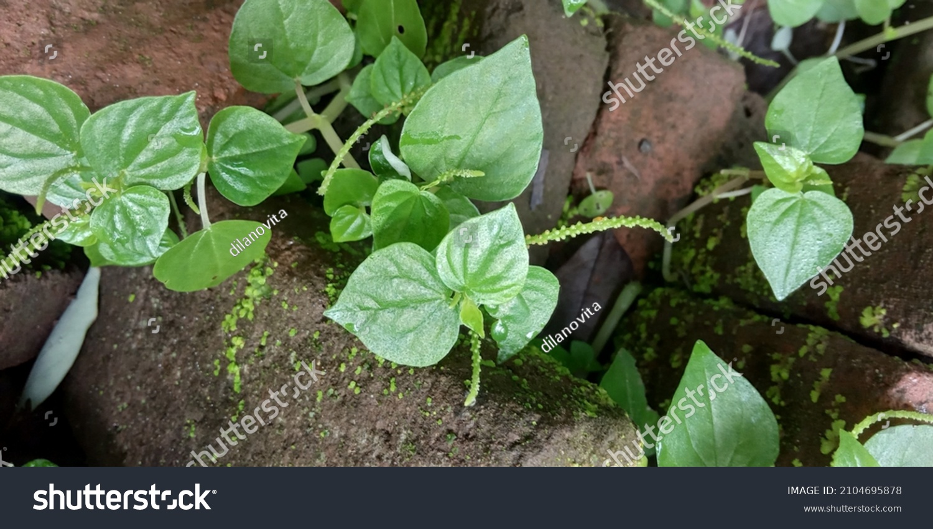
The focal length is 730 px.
Question: Please, the length of the peperomia plant near column 797, row 180?
Options: 0.12 meters | 0.34 meters | 0.07 meters | 0.20 meters
Answer: 0.07 meters

Question: How far does the pale green leaf underside near column 212, row 255 extend at its longest?
Options: 0.02 meters | 0.03 meters
Answer: 0.03 meters

Question: Before the grasp: does the green heart-shaped leaf near column 479, row 126 fit within a 0.071 meters grip aperture?
Options: No | Yes
Answer: Yes

Question: I need the length of the plant stem near column 596, row 227.
Options: 0.06 meters | 0.11 meters | 0.03 meters | 0.20 meters
Answer: 0.03 meters

Question: Camera distance of the peperomia plant near column 797, row 180?
Options: 0.43 meters | 0.10 meters | 0.05 meters | 0.21 meters
Answer: 0.21 meters

